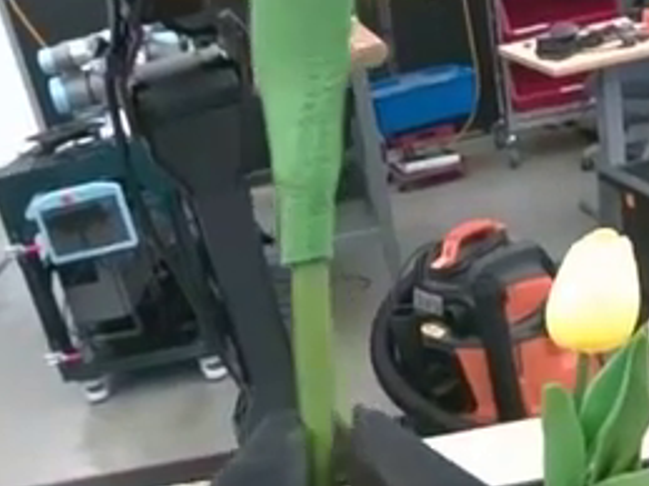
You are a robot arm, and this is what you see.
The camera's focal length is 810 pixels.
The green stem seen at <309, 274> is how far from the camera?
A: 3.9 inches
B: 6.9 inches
A
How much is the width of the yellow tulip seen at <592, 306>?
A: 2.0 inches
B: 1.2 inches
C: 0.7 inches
B
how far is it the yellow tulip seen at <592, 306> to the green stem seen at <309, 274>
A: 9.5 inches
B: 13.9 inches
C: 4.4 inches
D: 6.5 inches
A
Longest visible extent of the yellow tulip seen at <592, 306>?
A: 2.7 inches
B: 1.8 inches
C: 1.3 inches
B
